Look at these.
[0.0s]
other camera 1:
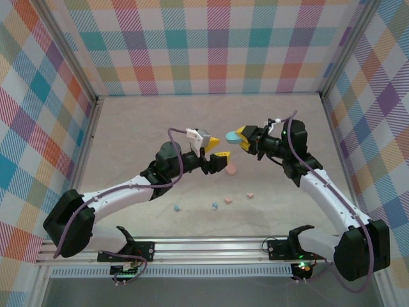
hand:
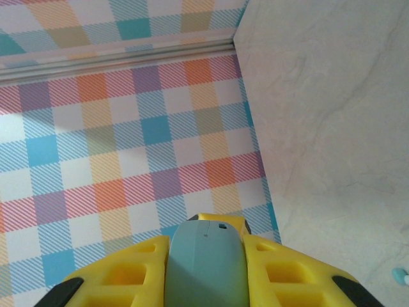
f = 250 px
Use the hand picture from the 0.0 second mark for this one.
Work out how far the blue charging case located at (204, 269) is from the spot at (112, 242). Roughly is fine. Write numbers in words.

seven hundred sixty-one millimetres

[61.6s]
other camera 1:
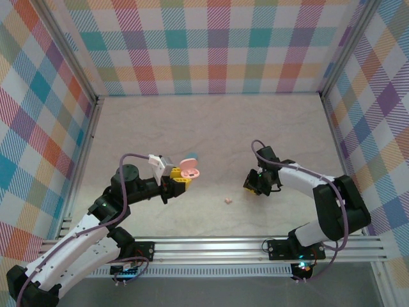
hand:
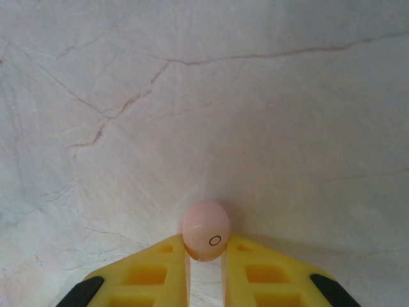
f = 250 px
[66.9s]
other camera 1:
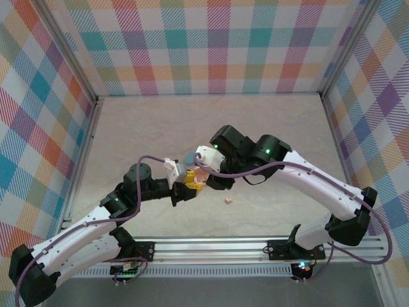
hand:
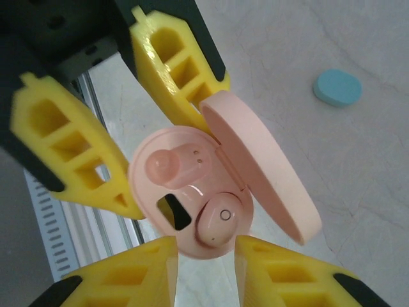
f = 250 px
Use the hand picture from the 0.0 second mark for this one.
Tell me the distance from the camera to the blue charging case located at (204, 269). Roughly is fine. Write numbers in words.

seventy-two millimetres

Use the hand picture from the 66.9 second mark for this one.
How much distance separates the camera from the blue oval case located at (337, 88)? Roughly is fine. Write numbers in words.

three hundred thirty-three millimetres

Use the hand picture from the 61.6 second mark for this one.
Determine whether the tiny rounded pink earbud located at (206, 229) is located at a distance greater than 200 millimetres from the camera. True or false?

false

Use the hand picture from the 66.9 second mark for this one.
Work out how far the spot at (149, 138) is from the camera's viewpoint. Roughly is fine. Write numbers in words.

ninety-four millimetres

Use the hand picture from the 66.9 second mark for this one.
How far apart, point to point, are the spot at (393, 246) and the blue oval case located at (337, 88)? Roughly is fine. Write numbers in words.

two hundred twenty-three millimetres

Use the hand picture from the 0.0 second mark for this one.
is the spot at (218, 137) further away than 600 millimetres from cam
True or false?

true

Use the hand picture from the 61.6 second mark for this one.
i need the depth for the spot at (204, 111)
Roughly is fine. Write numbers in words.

seventy-six millimetres

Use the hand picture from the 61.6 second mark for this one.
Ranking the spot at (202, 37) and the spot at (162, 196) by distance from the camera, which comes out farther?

the spot at (162, 196)

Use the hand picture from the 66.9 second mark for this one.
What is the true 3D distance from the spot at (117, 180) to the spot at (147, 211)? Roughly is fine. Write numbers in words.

seventeen millimetres

